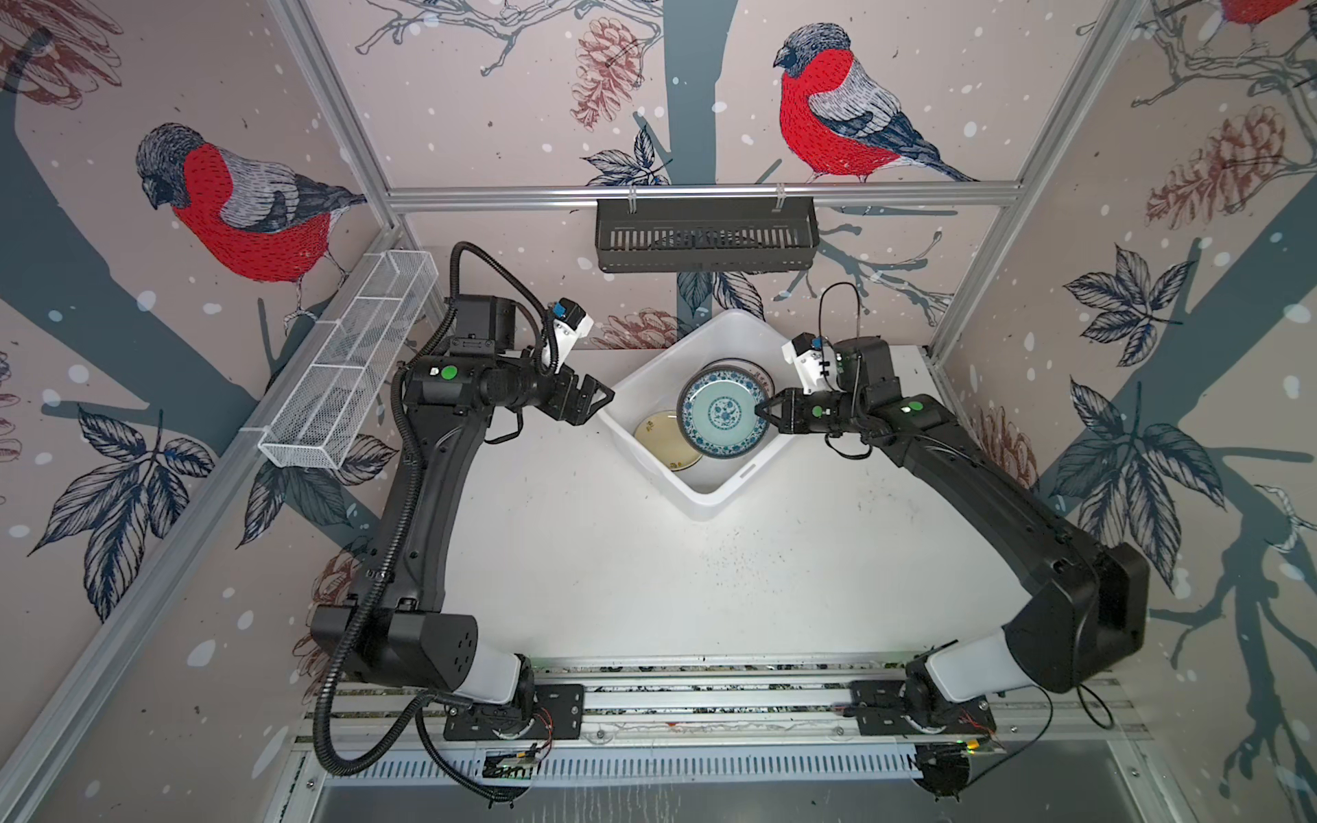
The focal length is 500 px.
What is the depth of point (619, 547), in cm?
92.8
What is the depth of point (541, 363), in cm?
63.8
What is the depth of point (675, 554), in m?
0.911
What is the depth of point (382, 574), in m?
0.409
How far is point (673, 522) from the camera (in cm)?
95.7
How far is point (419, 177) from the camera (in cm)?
93.9
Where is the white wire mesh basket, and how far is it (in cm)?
(324, 415), 72.5 cm
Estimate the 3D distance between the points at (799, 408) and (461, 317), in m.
0.452
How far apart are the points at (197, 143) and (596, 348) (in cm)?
78.6
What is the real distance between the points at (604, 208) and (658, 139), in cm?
15.5
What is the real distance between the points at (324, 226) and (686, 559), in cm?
83.8
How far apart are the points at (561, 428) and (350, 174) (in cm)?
60.5
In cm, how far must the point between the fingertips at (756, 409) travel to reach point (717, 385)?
7.5
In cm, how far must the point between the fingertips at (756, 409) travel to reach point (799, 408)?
10.4
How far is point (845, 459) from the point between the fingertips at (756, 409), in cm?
16.4
